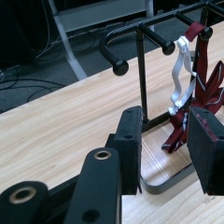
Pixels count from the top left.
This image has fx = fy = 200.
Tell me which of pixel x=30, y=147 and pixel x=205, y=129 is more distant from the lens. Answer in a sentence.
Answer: Pixel x=30, y=147, it's more distant.
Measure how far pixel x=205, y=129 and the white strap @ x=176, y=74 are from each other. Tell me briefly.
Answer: Roughly 15.9 cm in a straight line.
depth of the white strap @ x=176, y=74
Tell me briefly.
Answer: About 22.4 cm from the camera.
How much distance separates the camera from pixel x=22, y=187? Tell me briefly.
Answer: About 6.1 cm from the camera.
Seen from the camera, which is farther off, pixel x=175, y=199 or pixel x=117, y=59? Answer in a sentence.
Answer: Pixel x=175, y=199 lies farther out.
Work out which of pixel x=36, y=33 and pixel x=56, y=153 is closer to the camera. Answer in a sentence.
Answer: Pixel x=56, y=153 is closer to the camera.
